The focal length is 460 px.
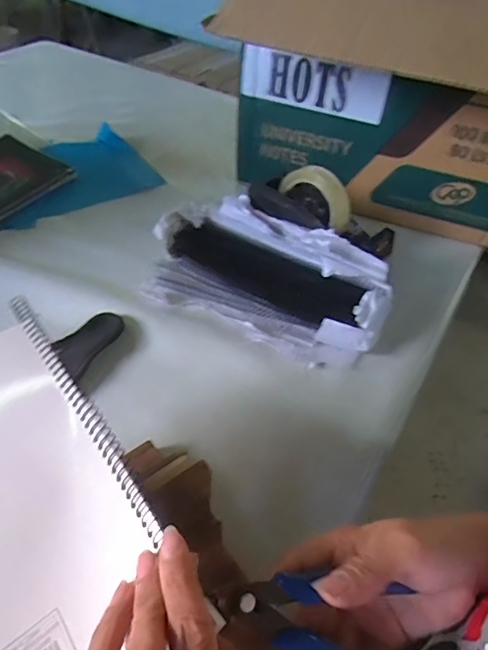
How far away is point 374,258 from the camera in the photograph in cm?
51.6

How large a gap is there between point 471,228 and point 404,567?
575 millimetres

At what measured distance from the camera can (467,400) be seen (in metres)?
1.456

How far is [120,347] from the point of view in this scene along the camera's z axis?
51.7 cm

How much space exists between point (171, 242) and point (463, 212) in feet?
1.382

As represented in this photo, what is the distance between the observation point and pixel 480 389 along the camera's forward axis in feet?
4.860

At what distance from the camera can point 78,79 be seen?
4.064 ft

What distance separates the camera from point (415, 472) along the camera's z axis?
1.279 meters

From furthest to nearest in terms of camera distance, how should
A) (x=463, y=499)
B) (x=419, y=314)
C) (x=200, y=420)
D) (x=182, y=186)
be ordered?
(x=463, y=499) > (x=182, y=186) > (x=419, y=314) > (x=200, y=420)

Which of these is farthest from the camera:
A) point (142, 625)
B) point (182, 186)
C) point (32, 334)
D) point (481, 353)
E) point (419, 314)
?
point (481, 353)

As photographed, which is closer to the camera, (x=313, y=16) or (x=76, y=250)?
(x=313, y=16)

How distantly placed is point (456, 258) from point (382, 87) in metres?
0.275

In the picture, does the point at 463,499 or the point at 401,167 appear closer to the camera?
the point at 401,167

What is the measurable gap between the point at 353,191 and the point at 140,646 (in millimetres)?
650

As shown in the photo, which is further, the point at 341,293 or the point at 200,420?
the point at 341,293

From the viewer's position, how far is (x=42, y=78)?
4.146 ft

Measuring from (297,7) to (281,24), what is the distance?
4.5cm

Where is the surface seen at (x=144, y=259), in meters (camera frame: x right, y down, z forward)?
(-0.136, -0.090, 0.630)

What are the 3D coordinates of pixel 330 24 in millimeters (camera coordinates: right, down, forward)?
(104, -358, 548)

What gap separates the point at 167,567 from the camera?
207 millimetres

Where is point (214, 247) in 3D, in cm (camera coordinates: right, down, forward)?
(-4.1, -10.7, 63.6)

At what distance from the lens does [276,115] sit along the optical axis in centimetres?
67.7

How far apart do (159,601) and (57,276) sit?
18.81 inches
